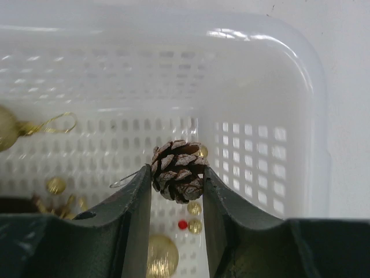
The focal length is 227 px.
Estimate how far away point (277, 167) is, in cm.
12.5
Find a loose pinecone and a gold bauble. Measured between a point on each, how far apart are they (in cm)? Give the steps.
Loose pinecone: pixel (178, 169), depth ≈ 13.7 cm
Gold bauble: pixel (161, 255), depth ≈ 18.2 cm
Gap across the image ≈ 7.6 cm
Depth gap = 18.2 - 13.7 = 4.5 cm
Total distance = sqrt(gap across the image^2 + depth gap^2) = sqrt(7.6^2 + 4.5^2) = 8.8 cm
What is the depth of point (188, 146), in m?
0.14
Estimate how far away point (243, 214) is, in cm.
7.5
